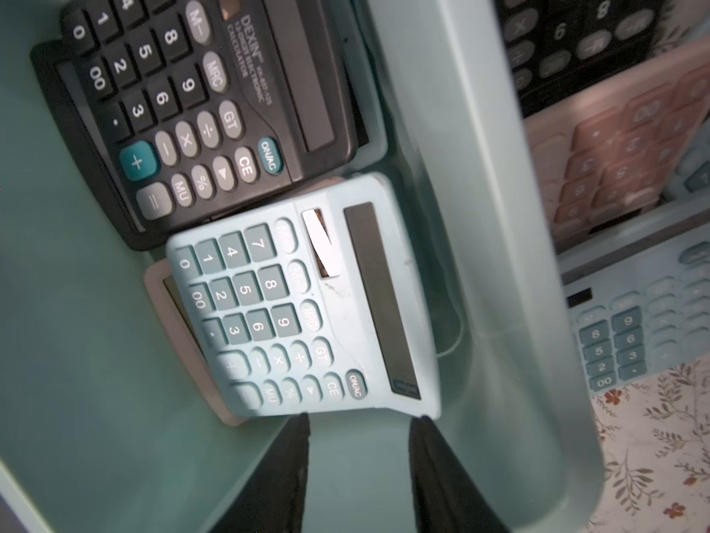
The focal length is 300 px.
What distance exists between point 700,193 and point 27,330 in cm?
33.2

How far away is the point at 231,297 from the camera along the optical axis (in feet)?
0.586

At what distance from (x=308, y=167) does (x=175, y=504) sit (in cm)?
18.9

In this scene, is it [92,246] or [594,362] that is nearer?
[92,246]

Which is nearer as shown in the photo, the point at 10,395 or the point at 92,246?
the point at 10,395

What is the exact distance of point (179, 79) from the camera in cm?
15.2

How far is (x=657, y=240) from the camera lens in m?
0.174

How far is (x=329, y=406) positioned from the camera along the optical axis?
0.185 m

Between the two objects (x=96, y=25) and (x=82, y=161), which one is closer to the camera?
(x=96, y=25)

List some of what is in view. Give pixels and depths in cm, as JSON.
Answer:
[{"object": "black calculator", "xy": [188, 107], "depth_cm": 15.5}, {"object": "light blue calculator", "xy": [309, 299], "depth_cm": 16.5}]

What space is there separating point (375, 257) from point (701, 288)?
0.220m

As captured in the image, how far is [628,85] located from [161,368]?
28.2 centimetres

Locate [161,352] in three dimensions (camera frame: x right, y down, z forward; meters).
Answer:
(-0.127, 0.052, 0.200)

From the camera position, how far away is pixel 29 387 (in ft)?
0.438

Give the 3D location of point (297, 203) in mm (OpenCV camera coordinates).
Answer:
(-29, -30, 151)

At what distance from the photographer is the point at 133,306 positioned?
0.629 feet

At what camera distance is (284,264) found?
0.163 metres

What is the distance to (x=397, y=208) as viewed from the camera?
13.3cm
